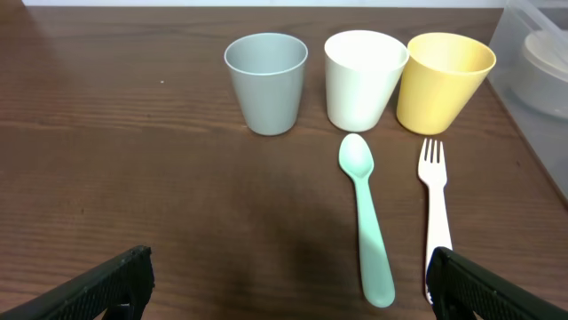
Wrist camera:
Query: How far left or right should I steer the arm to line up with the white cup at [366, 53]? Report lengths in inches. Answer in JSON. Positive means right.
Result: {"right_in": 3.4}
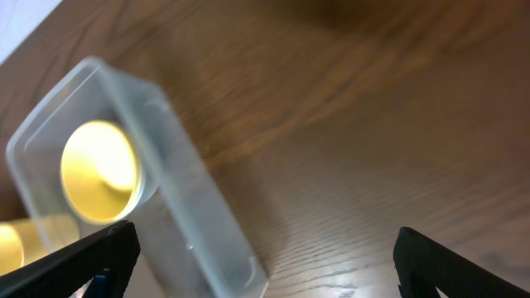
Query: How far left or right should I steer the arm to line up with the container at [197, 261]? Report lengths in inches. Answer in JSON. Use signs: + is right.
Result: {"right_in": -3.4}
